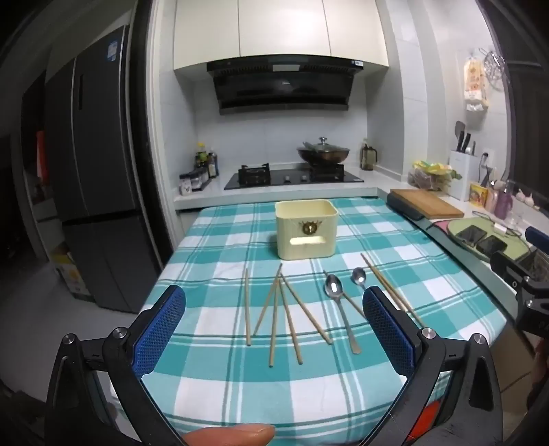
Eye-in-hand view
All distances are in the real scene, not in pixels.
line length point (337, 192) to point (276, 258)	55.7 cm
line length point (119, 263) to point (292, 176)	118.1 cm
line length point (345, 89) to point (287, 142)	56.7 cm
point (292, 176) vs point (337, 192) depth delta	23.8 cm
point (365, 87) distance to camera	122.6 cm
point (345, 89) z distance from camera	111.1 cm
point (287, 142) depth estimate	142.1 cm
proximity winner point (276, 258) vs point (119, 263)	point (276, 258)
